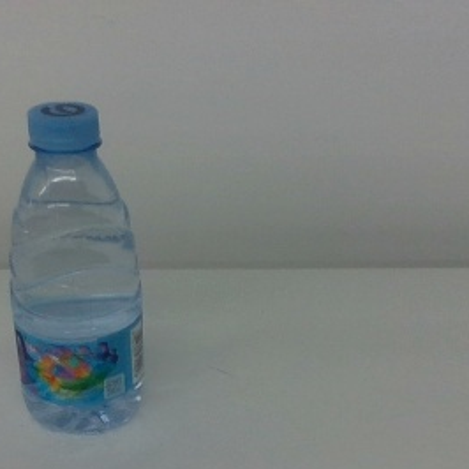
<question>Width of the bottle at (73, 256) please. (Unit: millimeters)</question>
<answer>59 millimetres.</answer>
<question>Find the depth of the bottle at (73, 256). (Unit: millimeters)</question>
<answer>362 millimetres.</answer>
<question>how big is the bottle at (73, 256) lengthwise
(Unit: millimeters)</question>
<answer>160 millimetres.</answer>
